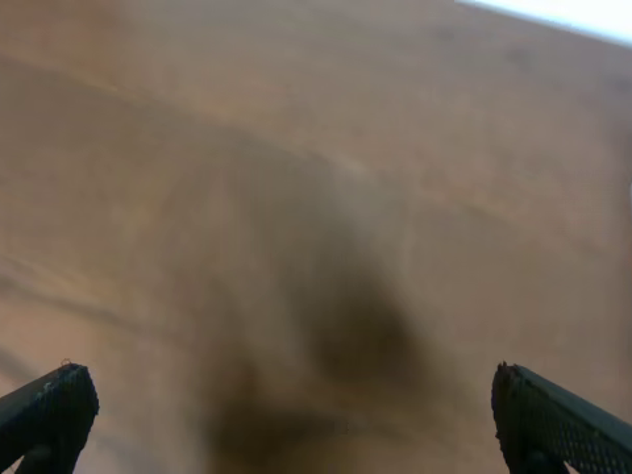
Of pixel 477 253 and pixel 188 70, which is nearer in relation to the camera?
pixel 477 253

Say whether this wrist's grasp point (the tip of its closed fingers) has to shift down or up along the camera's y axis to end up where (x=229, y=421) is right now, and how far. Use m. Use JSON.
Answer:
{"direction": "down", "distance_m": 0.070}

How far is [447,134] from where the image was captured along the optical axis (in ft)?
1.30

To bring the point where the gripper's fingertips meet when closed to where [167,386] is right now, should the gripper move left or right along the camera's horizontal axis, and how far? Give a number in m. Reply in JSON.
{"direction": "left", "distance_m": 0.079}

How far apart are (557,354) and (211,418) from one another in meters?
0.22

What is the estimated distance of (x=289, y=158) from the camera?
353mm

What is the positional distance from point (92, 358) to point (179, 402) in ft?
0.19

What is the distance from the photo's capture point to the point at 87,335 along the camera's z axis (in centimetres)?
25.1

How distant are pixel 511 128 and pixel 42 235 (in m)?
0.41

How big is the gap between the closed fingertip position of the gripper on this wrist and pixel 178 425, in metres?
0.17

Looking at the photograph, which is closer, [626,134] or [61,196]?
[61,196]

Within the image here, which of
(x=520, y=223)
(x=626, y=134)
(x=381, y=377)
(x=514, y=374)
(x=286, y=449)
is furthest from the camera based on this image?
(x=626, y=134)

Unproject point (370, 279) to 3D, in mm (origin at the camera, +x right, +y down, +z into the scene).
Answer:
(37, 30, 299)

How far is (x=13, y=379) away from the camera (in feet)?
0.76

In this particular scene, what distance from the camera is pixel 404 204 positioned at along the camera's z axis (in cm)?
34.1

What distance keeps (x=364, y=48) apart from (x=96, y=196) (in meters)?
0.31

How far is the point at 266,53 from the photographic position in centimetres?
43.3

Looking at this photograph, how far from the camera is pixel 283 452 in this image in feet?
0.76

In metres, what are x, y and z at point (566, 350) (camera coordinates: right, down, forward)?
(0.163, 0.075, 0.289)

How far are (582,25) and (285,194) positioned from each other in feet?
1.48

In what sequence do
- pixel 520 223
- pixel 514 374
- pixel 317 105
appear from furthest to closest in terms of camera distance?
pixel 317 105
pixel 520 223
pixel 514 374

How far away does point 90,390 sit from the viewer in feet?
0.30

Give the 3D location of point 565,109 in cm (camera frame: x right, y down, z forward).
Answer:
(24.7, -12.6, 43.9)

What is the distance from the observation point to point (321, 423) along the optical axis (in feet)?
0.80

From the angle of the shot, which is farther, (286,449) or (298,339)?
(298,339)

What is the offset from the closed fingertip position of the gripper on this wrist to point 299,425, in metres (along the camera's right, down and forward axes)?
(-0.003, 0.072, 0.145)

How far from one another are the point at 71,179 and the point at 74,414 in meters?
0.28
